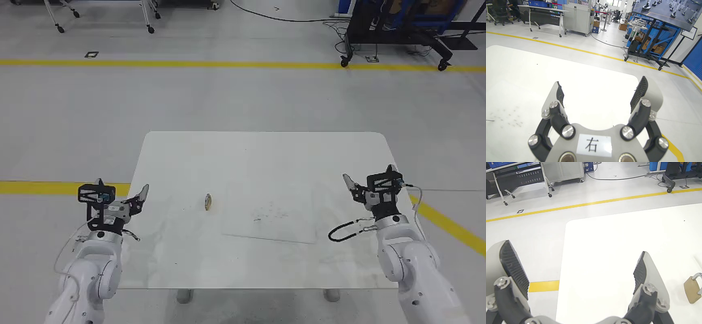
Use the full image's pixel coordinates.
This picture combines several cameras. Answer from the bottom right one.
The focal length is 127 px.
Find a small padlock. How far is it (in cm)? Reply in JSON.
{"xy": [692, 291], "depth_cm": 23.5}
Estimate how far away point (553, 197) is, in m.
2.421
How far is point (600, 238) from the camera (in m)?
0.408
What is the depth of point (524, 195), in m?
2.764
